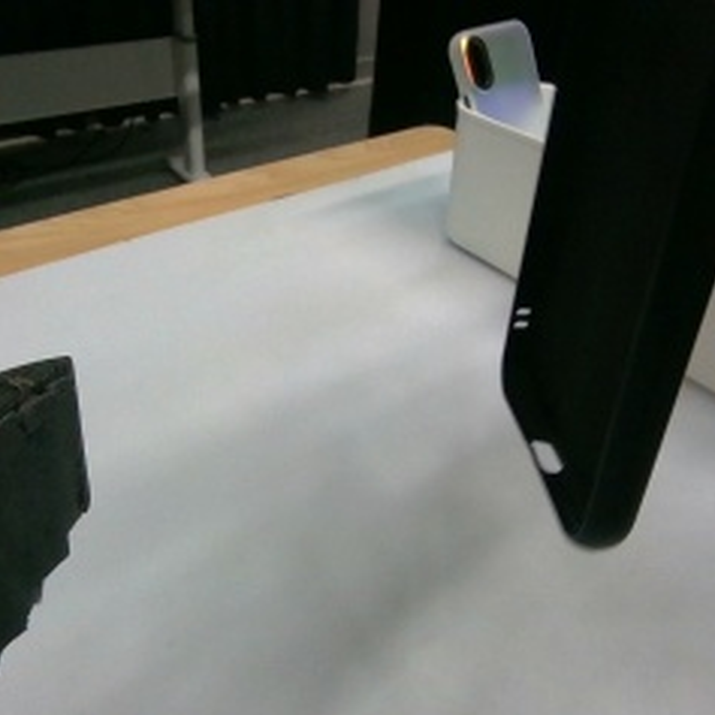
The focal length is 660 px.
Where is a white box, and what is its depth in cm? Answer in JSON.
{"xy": [496, 149], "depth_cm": 39.3}
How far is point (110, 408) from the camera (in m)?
0.315
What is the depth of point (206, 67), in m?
2.256
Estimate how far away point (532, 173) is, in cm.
38.0
